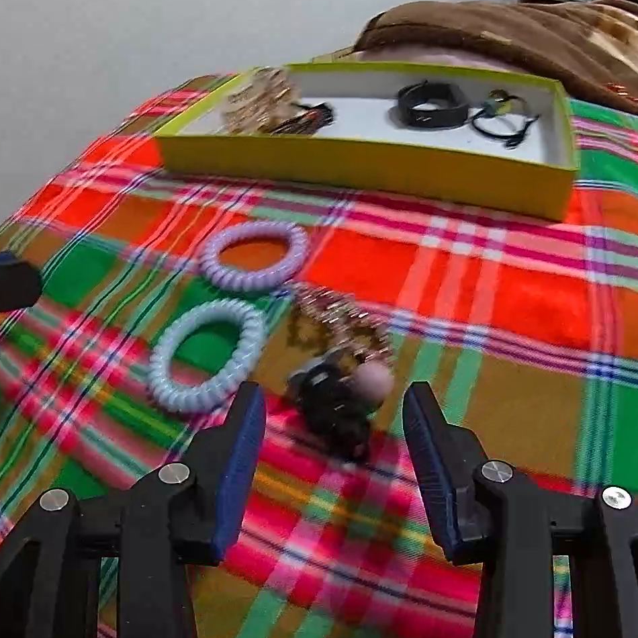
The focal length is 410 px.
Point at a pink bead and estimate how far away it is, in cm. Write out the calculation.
Pixel: (373, 380)
Opposite edges: (357, 366), (387, 396)
Apparent span = sqrt((387 - 357)**2 + (396 - 366)**2) = 42 px
Real span ~ 1.5 cm
Depth = focal length * real span / apparent span = 410 * 1.5 / 42 = 14.6 cm
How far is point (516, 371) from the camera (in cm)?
14.3
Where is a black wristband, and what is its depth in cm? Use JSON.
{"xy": [451, 113], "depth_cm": 26.8}
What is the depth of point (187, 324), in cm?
17.5
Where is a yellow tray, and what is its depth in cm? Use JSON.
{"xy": [365, 150], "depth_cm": 21.4}
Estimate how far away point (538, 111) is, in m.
0.278
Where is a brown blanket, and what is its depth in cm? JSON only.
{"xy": [611, 53], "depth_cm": 47.0}
